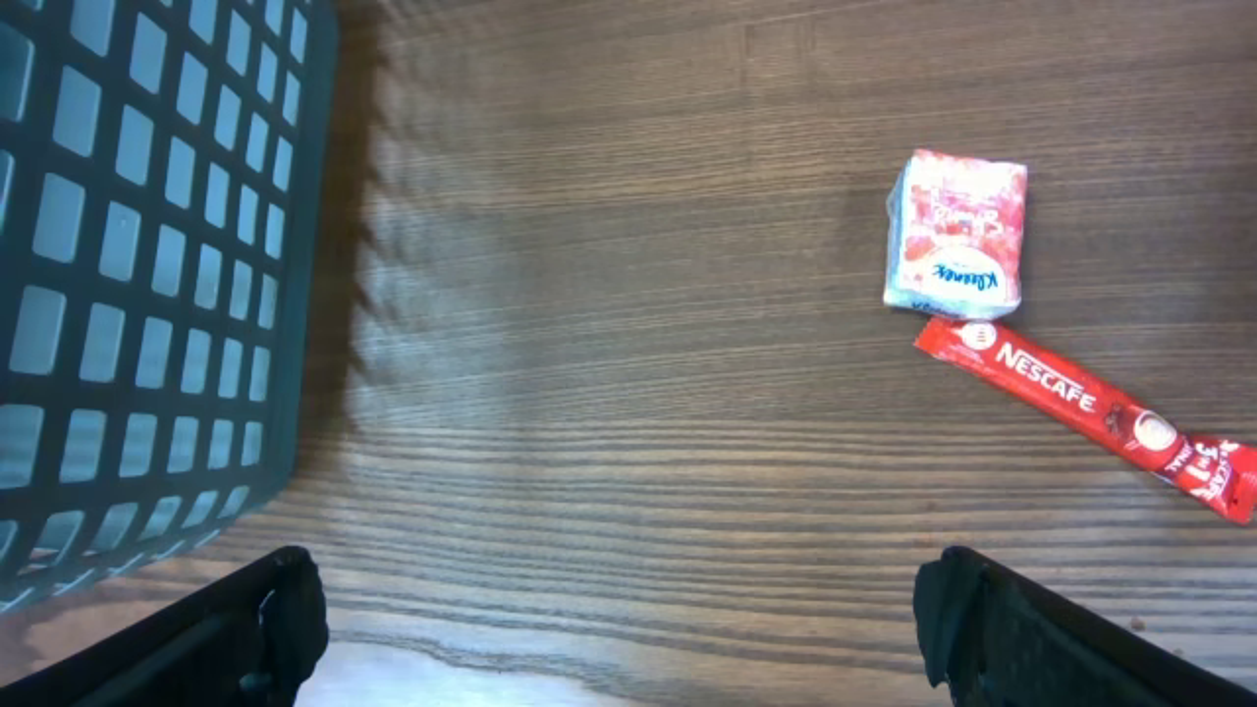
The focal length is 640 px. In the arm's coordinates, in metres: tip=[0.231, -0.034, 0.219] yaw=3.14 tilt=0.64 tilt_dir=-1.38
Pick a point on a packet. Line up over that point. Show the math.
Packet: at (1206, 464)
Going straight down, the gripper lands at: (692, 500)
Gap right in the picture ~ 0.231 m
Gap up in the picture ~ 0.020 m
Picture right, in the arm's axes = (cos(yaw), sin(yaw)) = (cos(3.14), sin(3.14)) = (-1.000, 0.002)
Picture up, in the arm's axes = (-sin(yaw), cos(yaw)) = (-0.002, -1.000)
Move = gap right * picture right + gap up * picture up = 0.231 * (-1.000, 0.002) + 0.020 * (-0.002, -1.000) = (-0.231, -0.020) m
Goal = tip + move = (0.231, -0.034) + (-0.231, -0.020) = (0.000, -0.054) m
Distance to move = sqrt((-0.231)**2 + (-0.020)**2) = 0.232 m
Lined up to begin with (within 0.02 m)? 0.232 >= 0.02, so no
